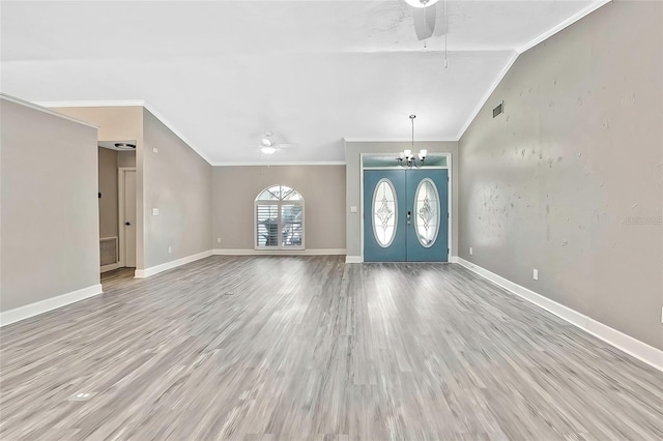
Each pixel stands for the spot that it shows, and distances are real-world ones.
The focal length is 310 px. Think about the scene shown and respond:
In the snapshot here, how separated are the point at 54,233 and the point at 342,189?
6.37 meters

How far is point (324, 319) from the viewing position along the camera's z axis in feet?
11.6

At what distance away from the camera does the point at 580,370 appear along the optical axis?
2.37 metres

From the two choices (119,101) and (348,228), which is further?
(348,228)

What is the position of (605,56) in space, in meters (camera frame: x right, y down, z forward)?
(2.60, -1.56, 2.96)

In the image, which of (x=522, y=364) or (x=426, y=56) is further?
(x=426, y=56)

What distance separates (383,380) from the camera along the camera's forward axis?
221cm

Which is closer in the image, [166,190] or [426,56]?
[426,56]

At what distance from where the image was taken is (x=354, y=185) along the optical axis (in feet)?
24.6

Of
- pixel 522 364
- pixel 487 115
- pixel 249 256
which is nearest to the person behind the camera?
pixel 522 364

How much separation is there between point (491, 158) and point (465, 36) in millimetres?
2204

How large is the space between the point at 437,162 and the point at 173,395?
7.08 m

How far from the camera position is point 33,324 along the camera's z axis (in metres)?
3.40

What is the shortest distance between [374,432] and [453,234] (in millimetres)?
6285

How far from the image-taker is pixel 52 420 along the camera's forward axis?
1795 mm

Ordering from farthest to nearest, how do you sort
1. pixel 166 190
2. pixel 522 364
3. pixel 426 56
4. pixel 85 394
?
pixel 166 190 > pixel 426 56 > pixel 522 364 > pixel 85 394

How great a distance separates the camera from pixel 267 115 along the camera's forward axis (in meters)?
6.49

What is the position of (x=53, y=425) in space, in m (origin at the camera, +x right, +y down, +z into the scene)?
(-1.56, 1.15, 1.75)

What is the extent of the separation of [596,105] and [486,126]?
8.73 feet

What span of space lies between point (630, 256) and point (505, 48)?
3.18 metres

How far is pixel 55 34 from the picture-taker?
156 inches

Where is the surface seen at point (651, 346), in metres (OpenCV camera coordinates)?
(2.54, 1.00, 2.48)

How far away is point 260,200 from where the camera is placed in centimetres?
910
